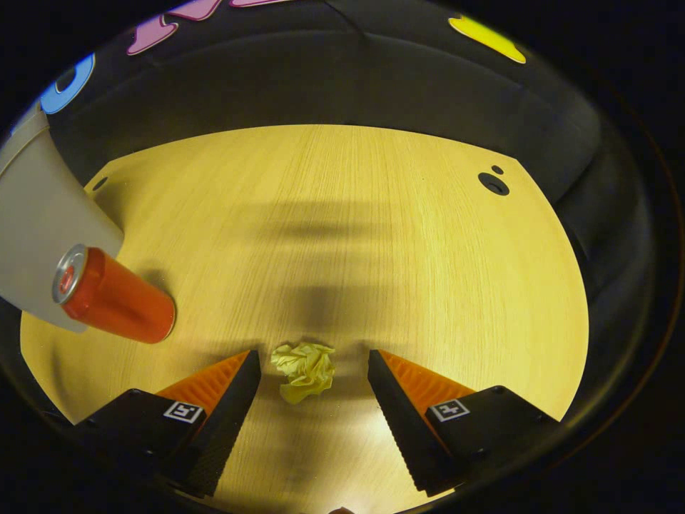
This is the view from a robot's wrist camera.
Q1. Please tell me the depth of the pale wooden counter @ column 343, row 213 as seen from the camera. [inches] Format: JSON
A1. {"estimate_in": 9.3}

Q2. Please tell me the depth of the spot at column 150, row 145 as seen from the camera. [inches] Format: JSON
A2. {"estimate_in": 14.3}

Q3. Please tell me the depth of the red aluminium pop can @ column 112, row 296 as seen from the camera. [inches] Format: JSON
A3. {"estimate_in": 3.4}

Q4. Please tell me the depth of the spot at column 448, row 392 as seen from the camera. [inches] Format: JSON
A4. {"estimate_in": 3.3}

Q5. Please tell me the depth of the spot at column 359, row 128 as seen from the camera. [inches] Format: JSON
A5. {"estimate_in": 14.2}

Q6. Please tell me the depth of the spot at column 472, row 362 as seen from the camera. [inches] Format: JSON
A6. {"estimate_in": 6.1}

